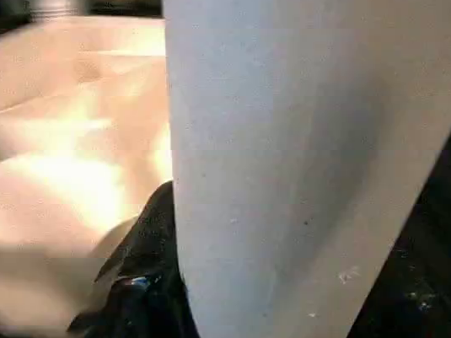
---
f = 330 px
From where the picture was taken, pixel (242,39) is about 4 cm away.
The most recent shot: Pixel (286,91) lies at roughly 4 cm from the camera.
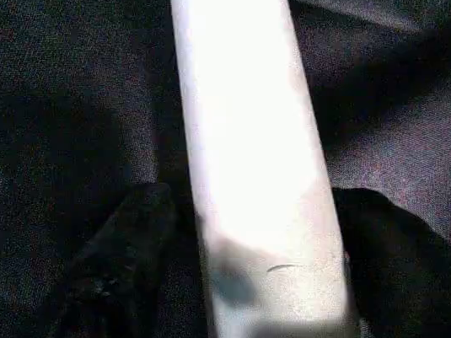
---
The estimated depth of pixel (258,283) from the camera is 7 cm.
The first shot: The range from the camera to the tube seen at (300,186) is 5 cm.
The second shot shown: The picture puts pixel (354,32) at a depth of 12 cm.
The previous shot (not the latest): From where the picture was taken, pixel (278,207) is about 5 cm away.
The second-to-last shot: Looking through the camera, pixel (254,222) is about 5 cm away.
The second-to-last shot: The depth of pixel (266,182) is 5 cm.
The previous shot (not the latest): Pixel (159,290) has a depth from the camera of 6 cm.
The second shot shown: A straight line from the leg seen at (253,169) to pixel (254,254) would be 2 cm long.
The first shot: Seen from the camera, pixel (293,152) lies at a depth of 5 cm.
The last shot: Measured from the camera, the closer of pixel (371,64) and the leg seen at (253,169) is the leg seen at (253,169).
